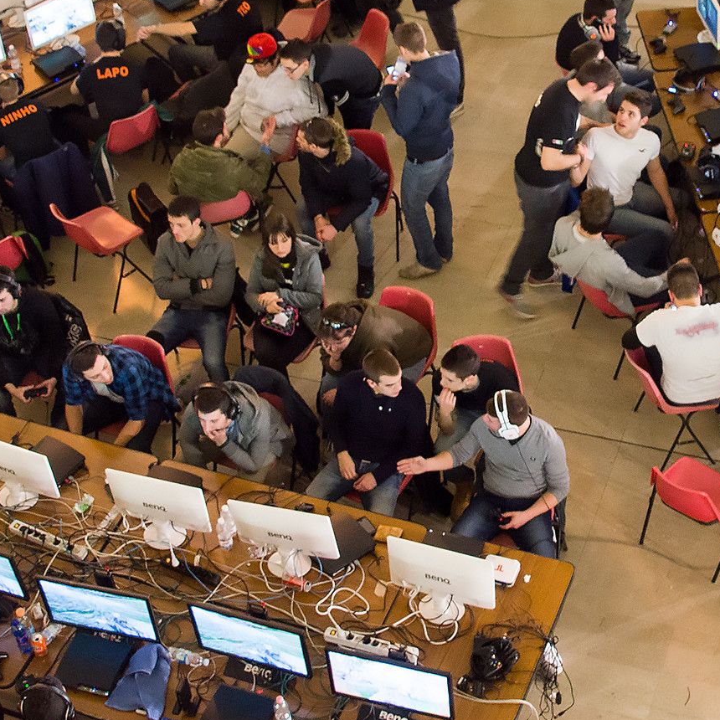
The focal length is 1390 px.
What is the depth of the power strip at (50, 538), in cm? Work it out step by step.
Opposite edges: (8, 524), (94, 558)
Actual span ≈ 41.6 cm
Apparent span = √((94 - 8)² + (558 - 524)²) = 92 px
Distance from the camera = focal length × actual span / apparent span = 1390 × 41.6 / 92 = 628.5 cm
